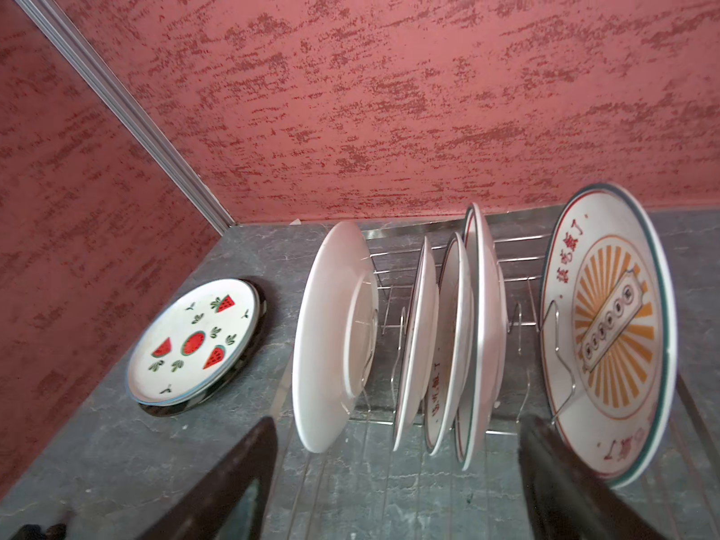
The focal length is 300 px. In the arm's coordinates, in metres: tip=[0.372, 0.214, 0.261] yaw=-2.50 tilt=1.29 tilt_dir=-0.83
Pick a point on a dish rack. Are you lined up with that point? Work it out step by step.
Dish rack: at (355, 492)
Where the gripper would land if lowered vertically: (485, 539)
Offset right in the picture ~ -0.121 m
Offset up in the picture ~ 0.040 m
Picture right, in the arm's axes = (cos(yaw), sin(yaw)) = (cos(-2.50), sin(-2.50)) = (-0.801, -0.598)
Picture up, in the arm's axes = (-sin(yaw), cos(yaw)) = (0.598, -0.801)
Move = offset right * picture right + offset up * picture up = -0.121 * (-0.801, -0.598) + 0.040 * (0.598, -0.801) = (0.121, 0.040) m
New position = tip + move = (0.372, 0.214) + (0.121, 0.040) = (0.493, 0.254) m
Length of the move = sqrt(0.121**2 + 0.040**2) = 0.127 m
Lined up (within 0.02 m)? 0.127 >= 0.02, so no
